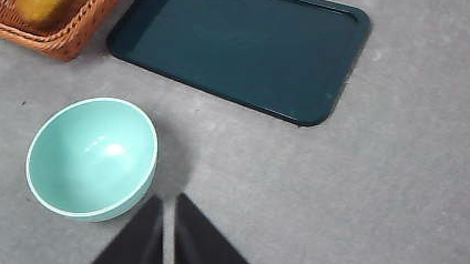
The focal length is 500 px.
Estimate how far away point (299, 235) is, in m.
0.426
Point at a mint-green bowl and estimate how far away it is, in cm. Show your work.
Position in the image: (92, 156)
Edge pixels: (27, 159), (155, 159)
Size in the image = 155 - 27 = 128 px
Physical size ≈ 11.7 cm
Depth = focal length × physical size / size in the image = 500 × 11.7 / 128 = 45.7 cm
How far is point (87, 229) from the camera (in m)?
0.462
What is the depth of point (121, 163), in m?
0.492
